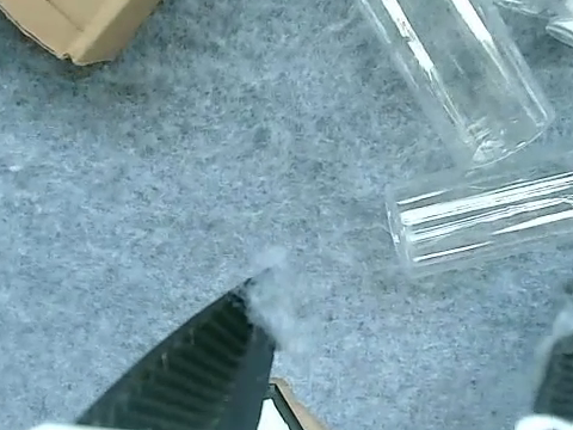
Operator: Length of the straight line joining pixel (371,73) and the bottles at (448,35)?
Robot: 1.4 inches
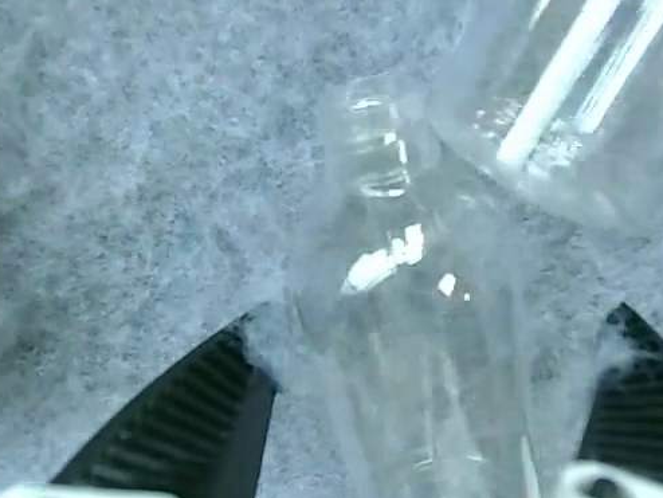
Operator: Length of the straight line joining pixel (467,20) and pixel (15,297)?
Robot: 4.7 inches
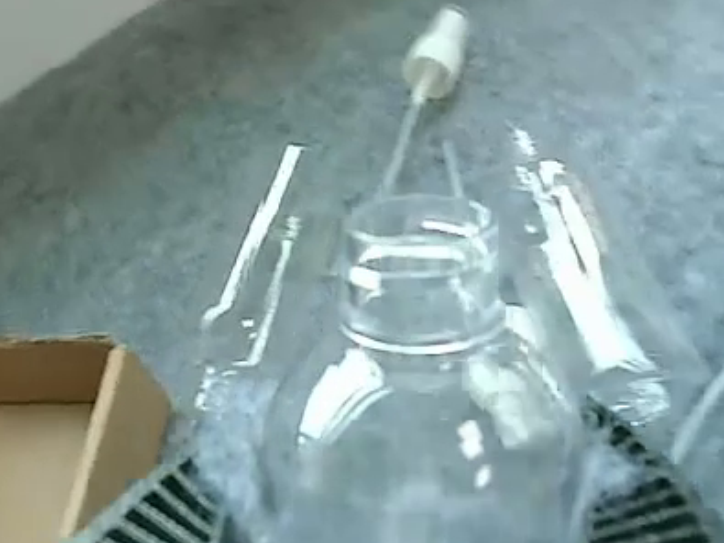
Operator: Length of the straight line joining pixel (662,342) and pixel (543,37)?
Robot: 6.5 inches
